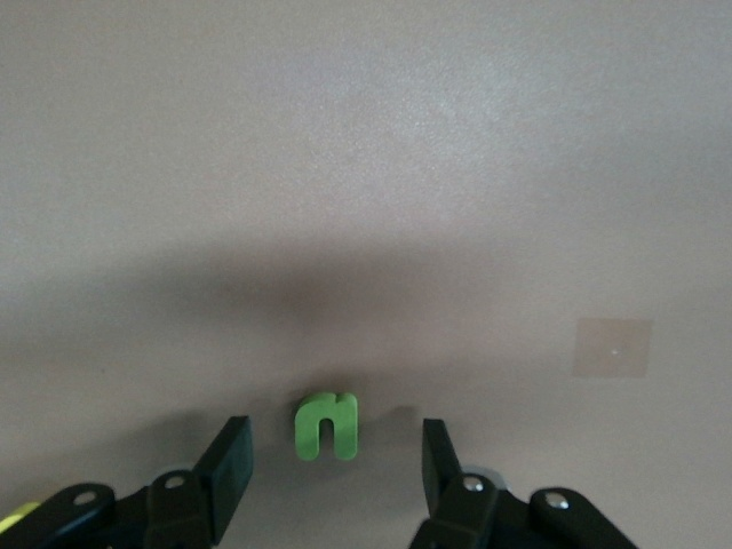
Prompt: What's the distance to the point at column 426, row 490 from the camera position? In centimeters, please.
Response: The camera is 14.1 centimeters from the point at column 426, row 490.

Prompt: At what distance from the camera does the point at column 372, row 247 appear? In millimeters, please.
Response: It's 165 millimeters away.

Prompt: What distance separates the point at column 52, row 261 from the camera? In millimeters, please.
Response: Estimated at 163 millimeters.

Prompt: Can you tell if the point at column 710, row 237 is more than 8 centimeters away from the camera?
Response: Yep

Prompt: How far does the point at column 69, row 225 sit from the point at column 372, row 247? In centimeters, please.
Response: 11.2 centimeters or so.

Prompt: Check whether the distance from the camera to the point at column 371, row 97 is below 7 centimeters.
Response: Nope

